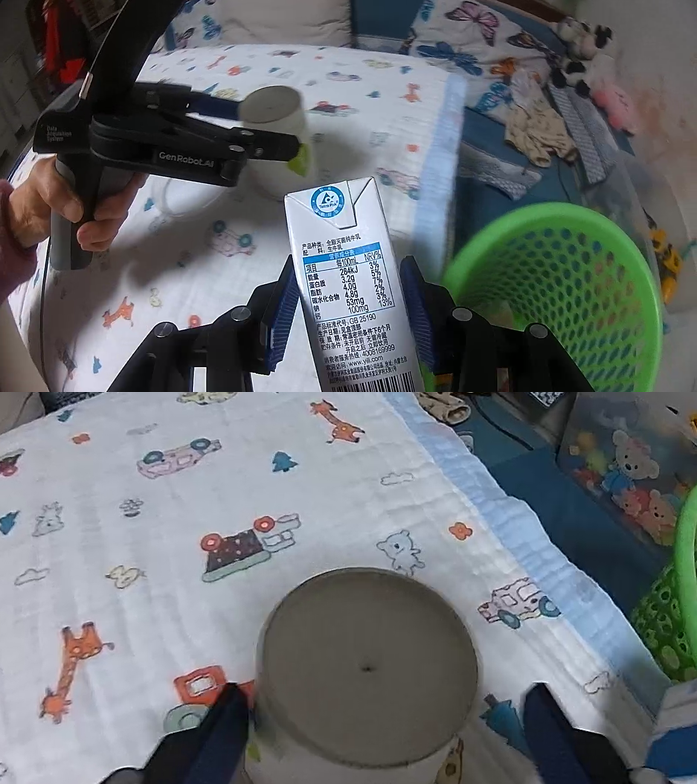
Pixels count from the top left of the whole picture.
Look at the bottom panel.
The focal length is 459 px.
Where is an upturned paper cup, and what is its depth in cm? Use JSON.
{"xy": [365, 691], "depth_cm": 9.9}
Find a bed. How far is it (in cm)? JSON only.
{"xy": [12, 527], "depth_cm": 20.4}
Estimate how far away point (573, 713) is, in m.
0.19
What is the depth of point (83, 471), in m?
0.24
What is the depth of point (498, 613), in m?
0.22
